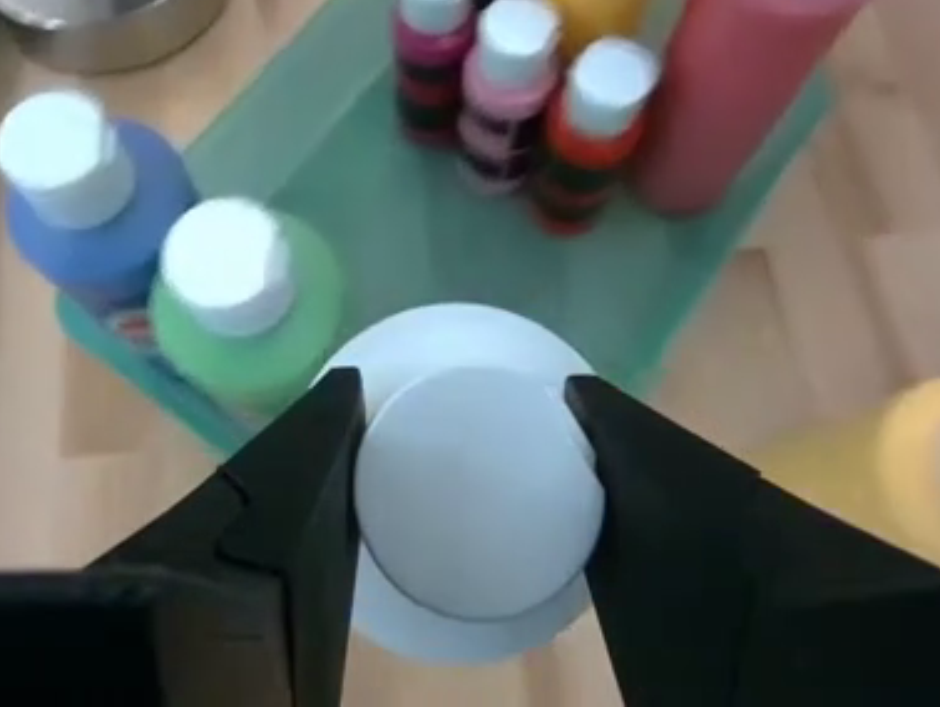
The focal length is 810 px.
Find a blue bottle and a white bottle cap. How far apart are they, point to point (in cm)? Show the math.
Blue bottle: pixel (93, 170), depth ≈ 19.0 cm
White bottle cap: pixel (225, 247), depth ≈ 18.0 cm
Offset in the image plane ≈ 3.8 cm
Depth offset = 19.0 − 18.0 = 1.0 cm
Straight-line distance = √(offset in the image plane² + depth offset²) = √(3.8² + 1.0²) = 3.9 cm
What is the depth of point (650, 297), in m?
0.346
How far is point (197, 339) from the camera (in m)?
0.195
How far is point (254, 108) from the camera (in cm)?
37.6
